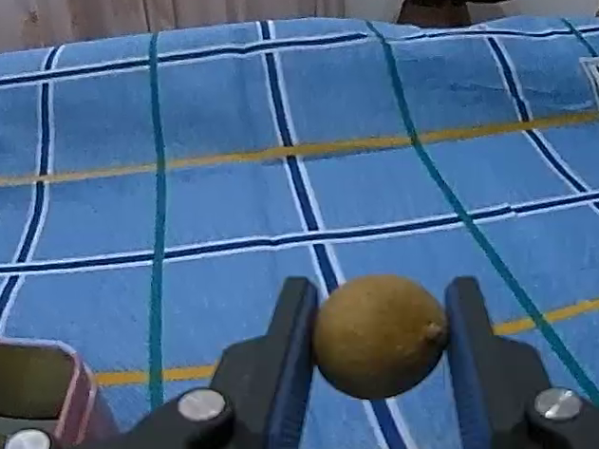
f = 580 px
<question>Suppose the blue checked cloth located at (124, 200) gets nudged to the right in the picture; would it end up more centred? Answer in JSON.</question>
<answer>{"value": "yes"}</answer>
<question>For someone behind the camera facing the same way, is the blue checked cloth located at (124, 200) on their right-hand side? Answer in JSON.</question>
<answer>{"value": "no"}</answer>
